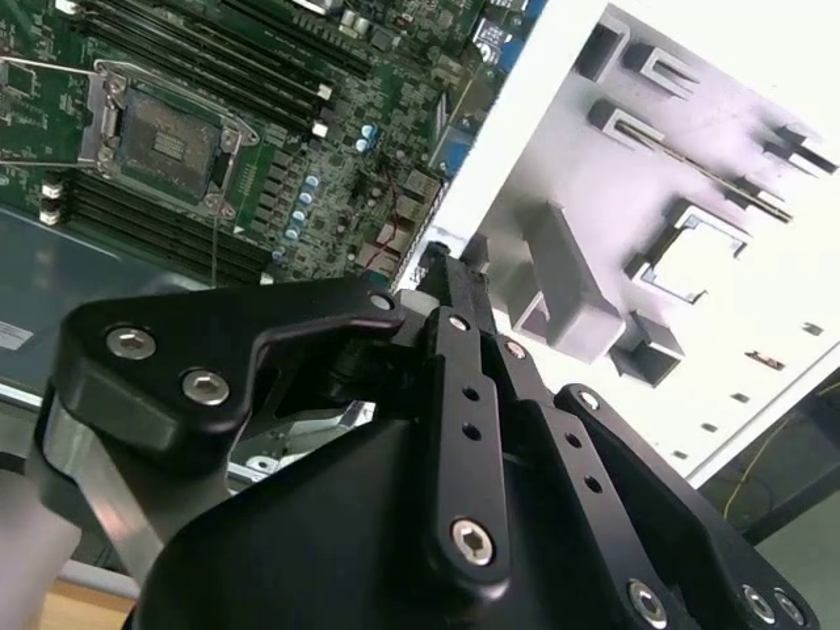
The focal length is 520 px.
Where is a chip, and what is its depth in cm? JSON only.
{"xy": [167, 151], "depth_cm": 33.3}
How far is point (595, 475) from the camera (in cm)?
8.6
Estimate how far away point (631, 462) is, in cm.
10.2
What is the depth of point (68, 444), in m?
0.072
